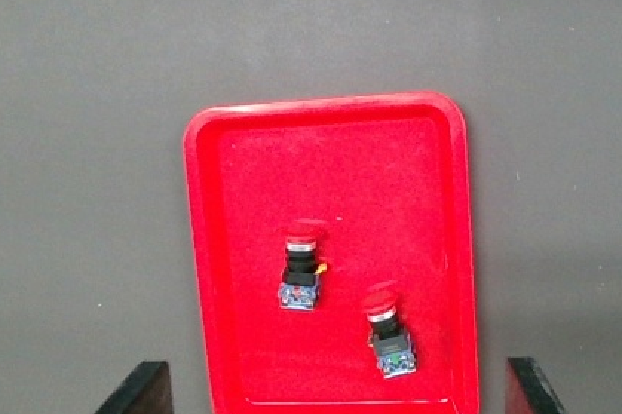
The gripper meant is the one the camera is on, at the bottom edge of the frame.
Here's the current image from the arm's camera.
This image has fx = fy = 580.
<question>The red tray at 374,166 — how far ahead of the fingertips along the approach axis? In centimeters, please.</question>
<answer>Approx. 39.5 cm.</answer>
